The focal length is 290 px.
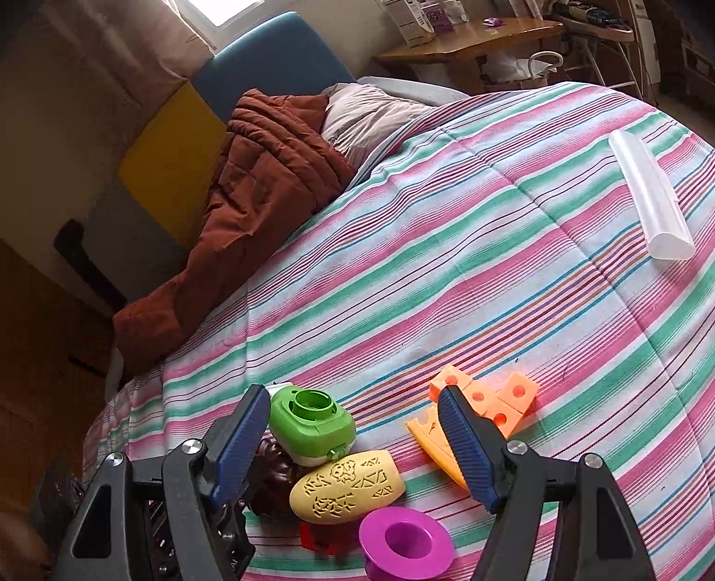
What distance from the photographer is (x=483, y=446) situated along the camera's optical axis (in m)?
0.07

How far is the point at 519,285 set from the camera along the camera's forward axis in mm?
191

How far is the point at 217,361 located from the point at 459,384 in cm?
28.6

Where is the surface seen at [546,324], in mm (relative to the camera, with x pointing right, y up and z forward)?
(130, -21, 166)

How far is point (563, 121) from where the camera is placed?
0.808 feet

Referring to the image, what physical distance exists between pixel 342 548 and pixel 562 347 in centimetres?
20.1

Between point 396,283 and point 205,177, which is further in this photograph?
point 205,177

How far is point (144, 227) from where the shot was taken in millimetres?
760

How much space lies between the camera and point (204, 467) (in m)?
0.06

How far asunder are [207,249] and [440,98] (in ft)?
1.53

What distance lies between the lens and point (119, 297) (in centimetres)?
89.2

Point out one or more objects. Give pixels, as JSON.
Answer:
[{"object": "clear plastic tube", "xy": [651, 198]}]

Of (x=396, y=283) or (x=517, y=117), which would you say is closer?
(x=396, y=283)

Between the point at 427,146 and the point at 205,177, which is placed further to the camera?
the point at 205,177

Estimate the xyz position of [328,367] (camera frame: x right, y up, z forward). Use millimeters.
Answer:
(-25, -65, 238)

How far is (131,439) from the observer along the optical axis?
345mm

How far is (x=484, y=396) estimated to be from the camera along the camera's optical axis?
0.15 m

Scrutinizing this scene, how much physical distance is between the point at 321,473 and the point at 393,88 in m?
0.73
